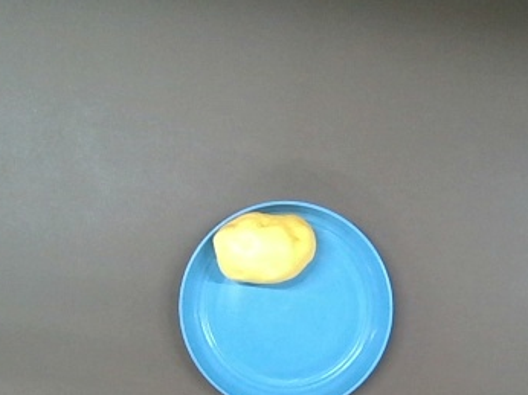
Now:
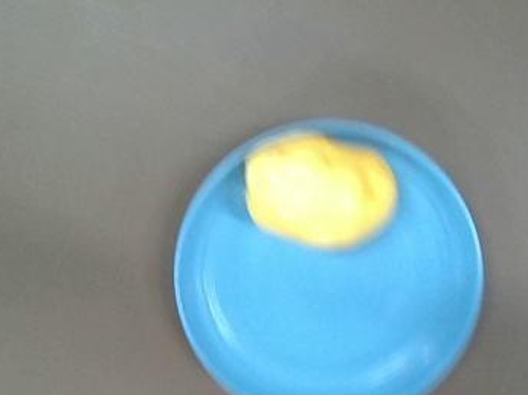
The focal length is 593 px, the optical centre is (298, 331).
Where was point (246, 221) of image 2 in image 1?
[220, 279]
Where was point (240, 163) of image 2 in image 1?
[209, 240]
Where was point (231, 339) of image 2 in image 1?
[228, 363]
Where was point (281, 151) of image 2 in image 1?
[232, 225]
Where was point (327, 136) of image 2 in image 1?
[261, 211]
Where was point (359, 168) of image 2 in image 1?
[284, 225]
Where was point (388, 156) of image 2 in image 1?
[302, 214]
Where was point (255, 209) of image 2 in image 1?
[224, 267]
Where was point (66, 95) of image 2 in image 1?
[90, 226]
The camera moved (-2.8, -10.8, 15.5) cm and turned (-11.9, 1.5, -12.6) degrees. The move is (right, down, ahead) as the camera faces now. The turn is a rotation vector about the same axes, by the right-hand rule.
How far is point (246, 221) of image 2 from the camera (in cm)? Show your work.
Same point in image 1: (220, 279)
Lens distortion: small
Without the rotation = (220, 279) rotated by (11.9, -1.5, 12.6) degrees = (228, 133)
Shift in y = 133 - 221 = -88 px
Pixels from centre = 133 - 331 = -198 px
Depth = (focal length * move down - pixels from centre * move ahead) / shift = (593 * (-10.8) - (-198) * 15.5) / (-88) = (-6404.4 - (-3069)) / (-88) = -3335.4 / (-88) = 37.9 cm
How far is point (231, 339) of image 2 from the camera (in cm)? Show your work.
Same point in image 1: (228, 363)
Lens distortion: small
Without the rotation = (228, 363) rotated by (11.9, -1.5, 12.6) degrees = (220, 222)
Shift in y = 222 - 339 = -117 px
Pixels from centre = 222 - 331 = -109 px
Depth = (focal length * move down - pixels from centre * move ahead) / shift = (593 * (-10.8) - (-109) * 15.5) / (-117) = (-6404.4 - (-1689.5)) / (-117) = -4714.9 / (-117) = 40.3 cm
